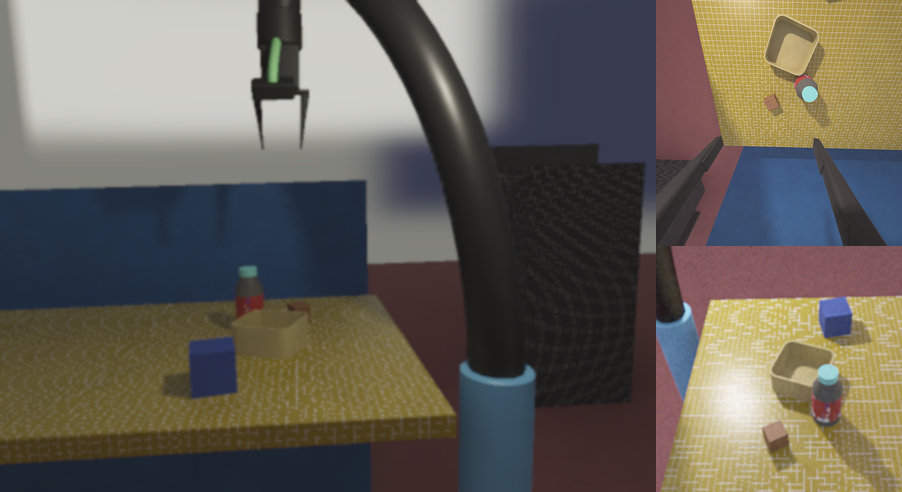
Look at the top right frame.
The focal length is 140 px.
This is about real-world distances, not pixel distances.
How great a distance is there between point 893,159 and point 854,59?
26.27 inches

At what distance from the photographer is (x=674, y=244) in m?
1.201

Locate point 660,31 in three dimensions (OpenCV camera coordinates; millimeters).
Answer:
(-786, -609, 900)

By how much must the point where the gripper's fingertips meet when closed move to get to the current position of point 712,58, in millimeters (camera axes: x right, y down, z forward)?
(-162, -176, 260)

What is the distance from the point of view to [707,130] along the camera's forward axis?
49.97 inches

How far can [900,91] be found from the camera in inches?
14.98

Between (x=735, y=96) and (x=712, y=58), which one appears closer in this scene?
(x=712, y=58)

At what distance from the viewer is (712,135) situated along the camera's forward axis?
4.255ft

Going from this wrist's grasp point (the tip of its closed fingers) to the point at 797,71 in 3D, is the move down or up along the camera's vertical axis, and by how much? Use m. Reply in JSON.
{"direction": "up", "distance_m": 0.143}

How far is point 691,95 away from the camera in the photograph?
43.64 inches

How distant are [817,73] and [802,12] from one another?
137 millimetres

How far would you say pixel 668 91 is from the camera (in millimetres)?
1096

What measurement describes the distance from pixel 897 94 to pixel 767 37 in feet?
1.268

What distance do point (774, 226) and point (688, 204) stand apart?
1.393m

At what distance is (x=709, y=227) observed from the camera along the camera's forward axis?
7.026 feet

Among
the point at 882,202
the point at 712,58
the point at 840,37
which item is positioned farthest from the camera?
the point at 882,202

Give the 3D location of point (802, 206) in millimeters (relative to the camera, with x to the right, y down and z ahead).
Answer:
(85, 307, 500)

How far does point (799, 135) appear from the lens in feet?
1.501

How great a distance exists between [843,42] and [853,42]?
25mm

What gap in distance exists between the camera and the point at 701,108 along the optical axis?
1.167 metres

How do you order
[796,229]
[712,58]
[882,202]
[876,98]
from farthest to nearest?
[882,202] → [796,229] → [876,98] → [712,58]

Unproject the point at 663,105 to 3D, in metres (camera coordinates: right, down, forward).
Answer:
(-0.978, -0.151, 1.155)

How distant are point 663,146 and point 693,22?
1.185m

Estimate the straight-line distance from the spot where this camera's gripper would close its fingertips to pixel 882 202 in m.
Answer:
0.659

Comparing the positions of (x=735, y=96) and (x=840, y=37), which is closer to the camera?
(x=840, y=37)

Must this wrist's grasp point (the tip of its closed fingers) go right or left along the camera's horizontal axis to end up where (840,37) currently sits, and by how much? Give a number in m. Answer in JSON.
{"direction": "right", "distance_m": 0.153}

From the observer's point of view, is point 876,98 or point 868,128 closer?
point 876,98
